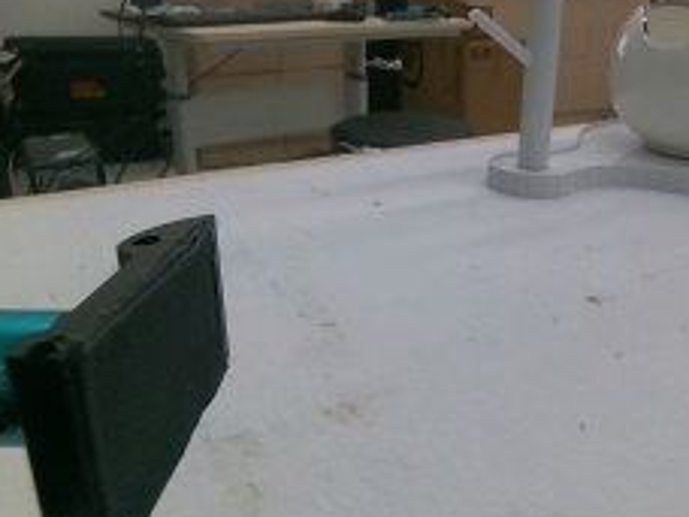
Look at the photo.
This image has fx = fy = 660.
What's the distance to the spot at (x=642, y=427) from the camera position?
roughly 21.2 cm
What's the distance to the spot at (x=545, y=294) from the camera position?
roughly 30.9 cm
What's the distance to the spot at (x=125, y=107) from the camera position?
roughly 199.3 cm
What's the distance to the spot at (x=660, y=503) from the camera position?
roughly 18.1 cm
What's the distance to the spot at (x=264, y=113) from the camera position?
roughly 201.6 cm
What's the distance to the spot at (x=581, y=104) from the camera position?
roughly 245.6 cm
